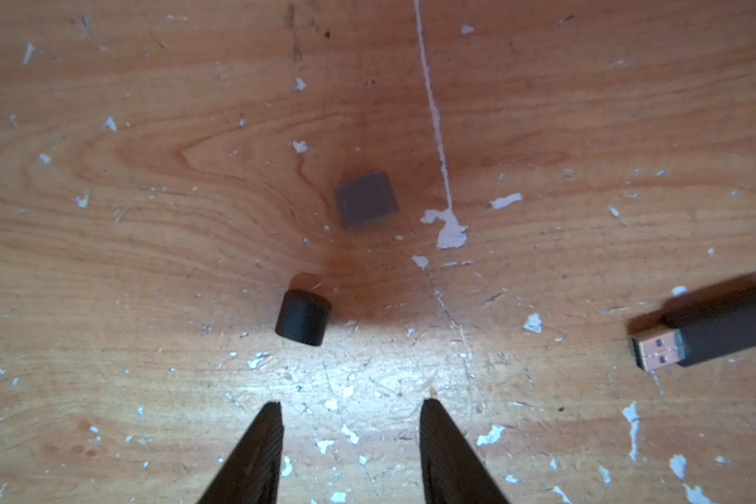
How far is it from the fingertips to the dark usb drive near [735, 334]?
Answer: My estimate: 13.1cm.
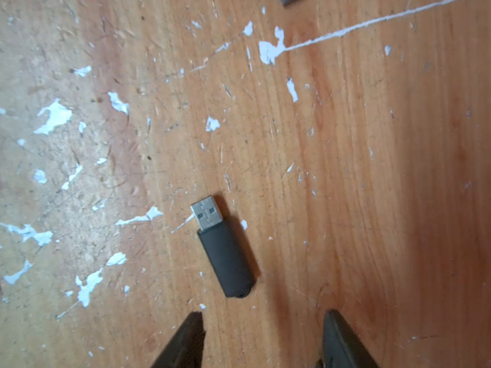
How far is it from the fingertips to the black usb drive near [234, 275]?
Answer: My estimate: 4.1cm.
